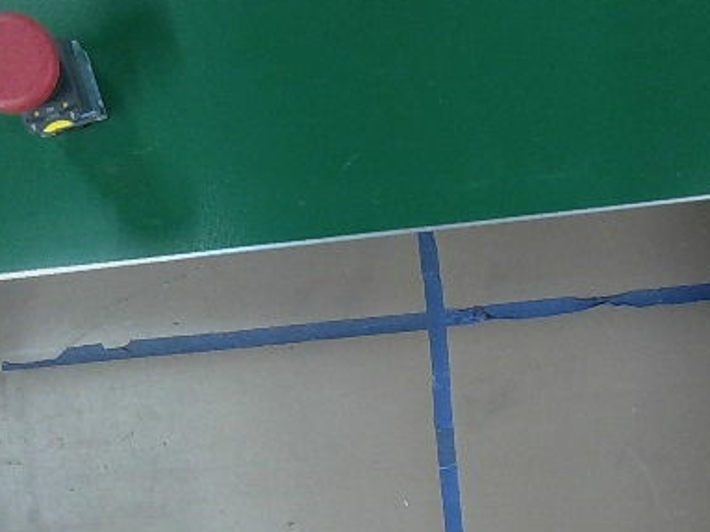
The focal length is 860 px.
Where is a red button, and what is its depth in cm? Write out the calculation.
Location: (8, 52)
Opposite edges: (11, 12), (11, 112)
Size in the image = 112 - 12 = 100 px
True size ~ 4.1 cm
Distance from the camera = focal length * true size / size in the image = 860 * 4.1 / 100 = 35.3 cm
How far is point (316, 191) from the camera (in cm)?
40.8
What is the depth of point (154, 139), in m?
0.411
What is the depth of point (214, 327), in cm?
49.0
